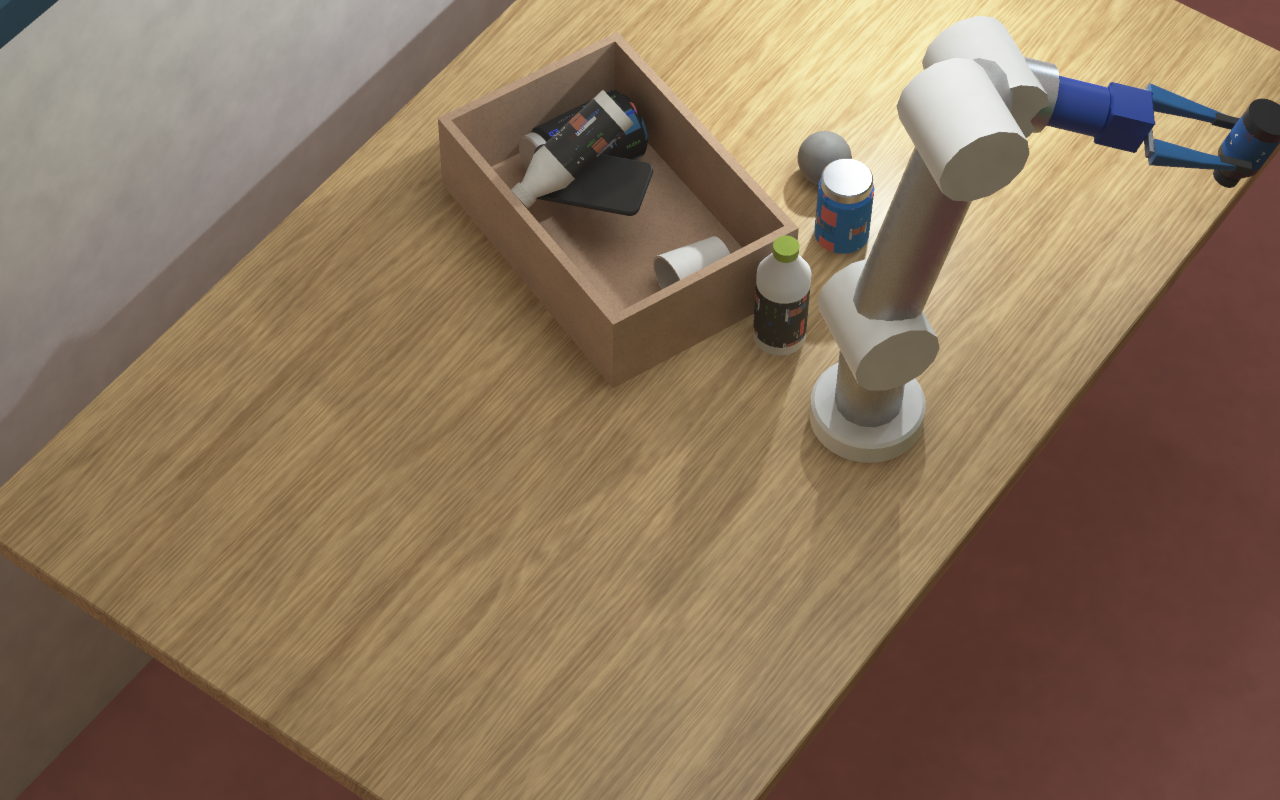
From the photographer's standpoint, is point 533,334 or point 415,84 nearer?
point 533,334

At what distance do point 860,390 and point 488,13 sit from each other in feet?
3.412

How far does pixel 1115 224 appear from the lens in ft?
11.340

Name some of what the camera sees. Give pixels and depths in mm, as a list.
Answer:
- ball (821, 153): 3440 mm

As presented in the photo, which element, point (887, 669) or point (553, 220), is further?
point (887, 669)

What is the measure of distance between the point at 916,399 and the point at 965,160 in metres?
0.455

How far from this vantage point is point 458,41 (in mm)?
3909

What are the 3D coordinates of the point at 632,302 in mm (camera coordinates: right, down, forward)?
(-9, -117, 3372)

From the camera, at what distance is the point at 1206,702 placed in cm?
402.3

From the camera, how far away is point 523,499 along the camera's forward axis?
3202 mm

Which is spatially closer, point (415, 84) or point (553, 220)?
point (553, 220)

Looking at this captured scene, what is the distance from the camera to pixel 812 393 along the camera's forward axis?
325.6 cm

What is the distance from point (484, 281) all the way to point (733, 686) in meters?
0.633

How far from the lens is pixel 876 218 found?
3459mm

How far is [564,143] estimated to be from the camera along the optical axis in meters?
3.317

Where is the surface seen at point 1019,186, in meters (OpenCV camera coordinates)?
(0.470, -0.264, 3.492)

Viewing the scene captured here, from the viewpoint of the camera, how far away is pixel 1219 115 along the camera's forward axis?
10.287 feet

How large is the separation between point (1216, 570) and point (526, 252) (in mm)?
1349
